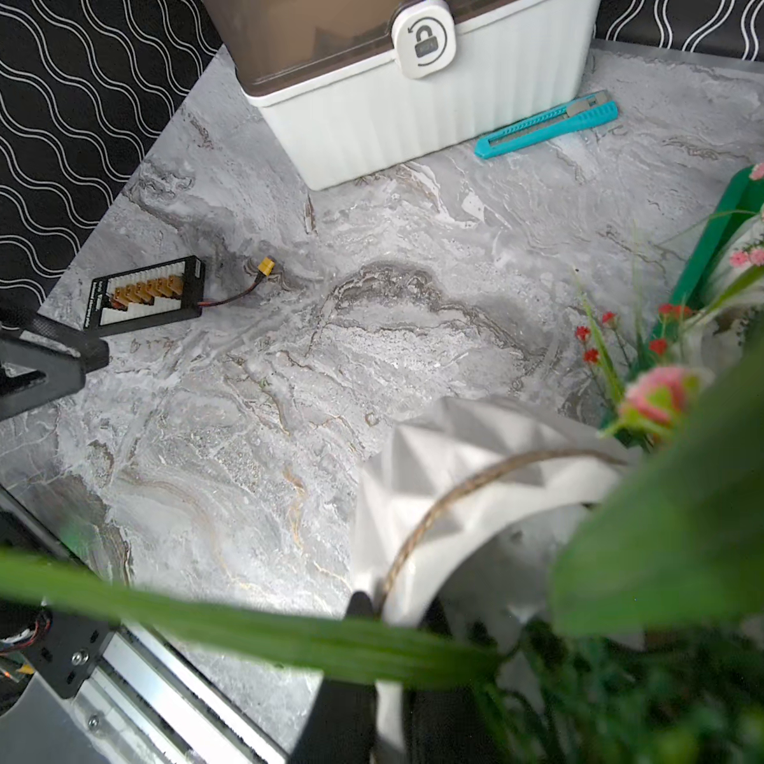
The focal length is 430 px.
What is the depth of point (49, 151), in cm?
52.6
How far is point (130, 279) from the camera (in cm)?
49.7
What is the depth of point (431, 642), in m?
0.066
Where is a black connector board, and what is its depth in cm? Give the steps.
Location: (153, 295)
Edges: (86, 309), (203, 284)
Size in the image = sqrt((203 - 86)^2 + (309 - 284)^2) = 120 px
Physical size: about 14.3 cm
Distance = focal length * physical size / size in the image = 430 * 14.3 / 120 = 51.2 cm
